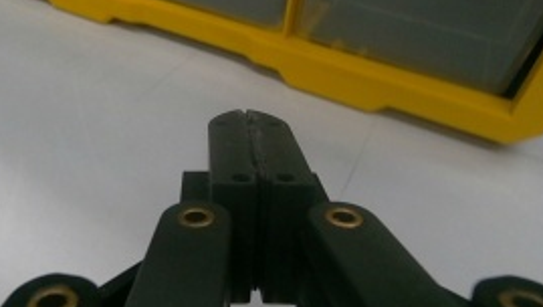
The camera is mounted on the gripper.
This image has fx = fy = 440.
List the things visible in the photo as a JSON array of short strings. ["black gripper", "yellow-framed object with dark panels", "pale surface"]
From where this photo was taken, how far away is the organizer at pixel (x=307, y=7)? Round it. The depth is 24cm.
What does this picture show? A closed black gripper points across a pale, smooth surface toward a yellow-framed object with dark, see-through-looking panels.
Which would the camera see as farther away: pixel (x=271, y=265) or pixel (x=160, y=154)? Pixel (x=160, y=154) is further.
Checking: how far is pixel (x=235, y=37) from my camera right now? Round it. Pixel (x=235, y=37) sits about 26cm away.
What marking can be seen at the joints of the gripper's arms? Each visible joint has a brass-coloured ring around a dark centre.
